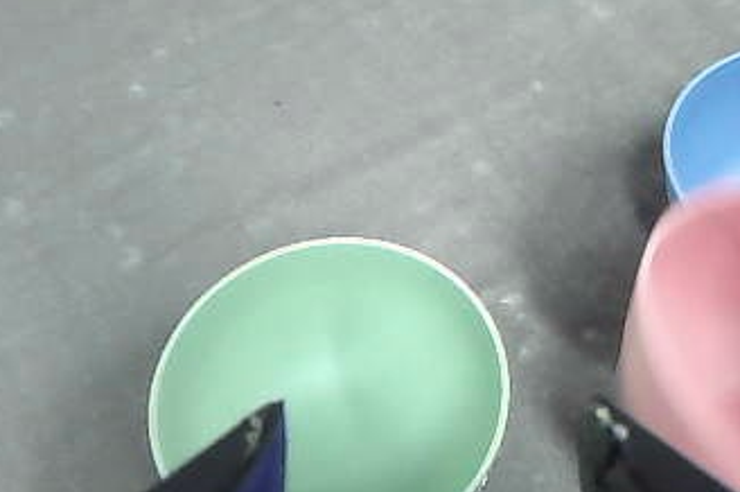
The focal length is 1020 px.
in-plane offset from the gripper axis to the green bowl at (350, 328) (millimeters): 40 left; 146 down
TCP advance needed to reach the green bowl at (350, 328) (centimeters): 32.8
